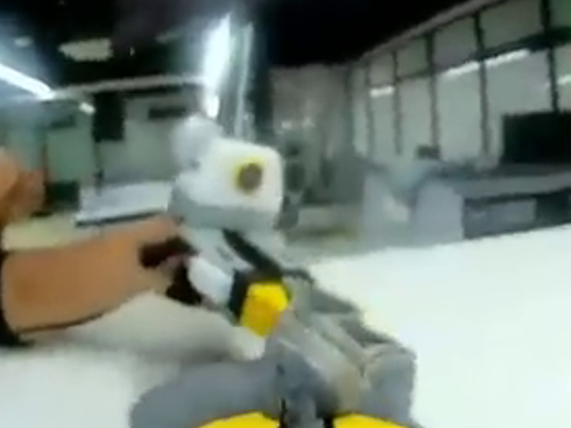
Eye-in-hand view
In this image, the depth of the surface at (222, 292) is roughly 11 inches.
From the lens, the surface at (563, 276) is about 21 inches away.
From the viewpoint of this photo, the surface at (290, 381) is 5 inches away.
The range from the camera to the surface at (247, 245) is 13 inches.
